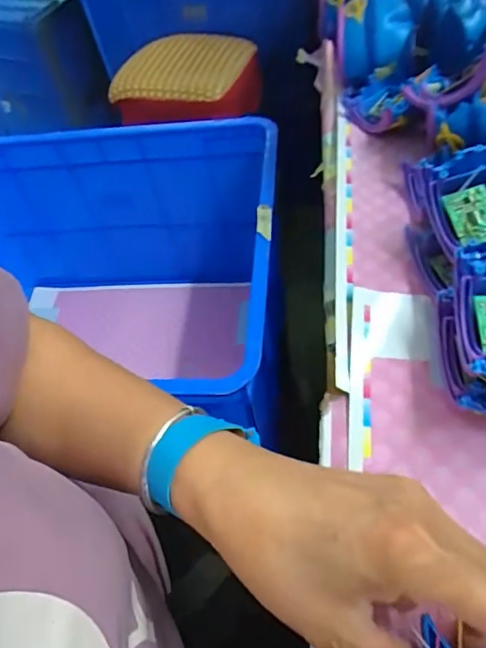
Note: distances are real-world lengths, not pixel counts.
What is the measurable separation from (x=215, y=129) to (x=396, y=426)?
57.5cm

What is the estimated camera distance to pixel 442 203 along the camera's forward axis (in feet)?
1.105

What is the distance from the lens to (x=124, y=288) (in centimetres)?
101.7

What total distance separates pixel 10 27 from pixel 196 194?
0.893 m

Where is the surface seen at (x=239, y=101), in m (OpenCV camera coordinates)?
(-0.007, -0.493, 1.053)

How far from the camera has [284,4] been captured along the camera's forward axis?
934mm

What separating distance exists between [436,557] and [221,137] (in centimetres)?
67.4

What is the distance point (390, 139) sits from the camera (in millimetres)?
462

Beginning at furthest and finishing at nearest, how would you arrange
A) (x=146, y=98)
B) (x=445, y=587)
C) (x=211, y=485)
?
(x=146, y=98), (x=211, y=485), (x=445, y=587)

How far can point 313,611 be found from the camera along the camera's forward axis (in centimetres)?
19.5

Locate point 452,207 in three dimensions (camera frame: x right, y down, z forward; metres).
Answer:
(0.148, -0.082, 0.331)

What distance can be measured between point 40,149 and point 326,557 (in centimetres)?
78.6

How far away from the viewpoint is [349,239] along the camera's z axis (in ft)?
1.301

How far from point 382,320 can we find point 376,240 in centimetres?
8.4

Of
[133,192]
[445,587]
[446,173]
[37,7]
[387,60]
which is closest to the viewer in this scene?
[445,587]

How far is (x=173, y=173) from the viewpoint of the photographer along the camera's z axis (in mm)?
789

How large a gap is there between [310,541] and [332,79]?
50.5cm

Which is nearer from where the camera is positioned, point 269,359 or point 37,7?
point 269,359

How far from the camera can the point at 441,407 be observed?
0.302m

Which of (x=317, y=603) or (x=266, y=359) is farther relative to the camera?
(x=266, y=359)

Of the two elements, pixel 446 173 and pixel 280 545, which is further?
pixel 446 173

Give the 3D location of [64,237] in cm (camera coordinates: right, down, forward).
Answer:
(-35.5, -17.1, 94.8)

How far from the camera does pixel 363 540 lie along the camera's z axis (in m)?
0.186
